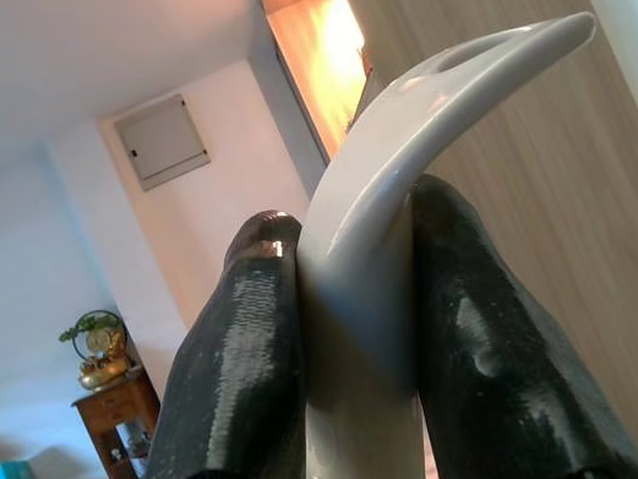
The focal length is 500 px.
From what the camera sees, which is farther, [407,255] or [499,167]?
[499,167]

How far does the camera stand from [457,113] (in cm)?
6.4

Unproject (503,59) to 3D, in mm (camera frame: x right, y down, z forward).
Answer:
(23, -22, 62)

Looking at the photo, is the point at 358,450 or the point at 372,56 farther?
the point at 372,56

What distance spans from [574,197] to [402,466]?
101.0 centimetres

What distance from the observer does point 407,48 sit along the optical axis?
96.9cm

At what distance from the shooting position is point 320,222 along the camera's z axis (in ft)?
0.245

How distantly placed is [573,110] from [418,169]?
105.0cm

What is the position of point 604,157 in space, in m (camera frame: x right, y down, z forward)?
(0.553, -0.159, 0.963)

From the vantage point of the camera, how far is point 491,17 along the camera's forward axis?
965 millimetres

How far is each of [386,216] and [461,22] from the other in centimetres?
102.7

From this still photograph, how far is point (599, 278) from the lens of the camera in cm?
96.8

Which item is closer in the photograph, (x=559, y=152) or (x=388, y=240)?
(x=388, y=240)

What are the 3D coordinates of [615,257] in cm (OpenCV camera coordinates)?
(57.7, 3.6, 96.6)

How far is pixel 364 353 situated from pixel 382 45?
985mm

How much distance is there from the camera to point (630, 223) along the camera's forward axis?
3.164 feet

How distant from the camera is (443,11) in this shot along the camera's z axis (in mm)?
966

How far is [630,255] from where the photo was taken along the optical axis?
966mm

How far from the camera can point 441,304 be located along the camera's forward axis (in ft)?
0.211

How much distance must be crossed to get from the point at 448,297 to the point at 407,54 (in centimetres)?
99.0
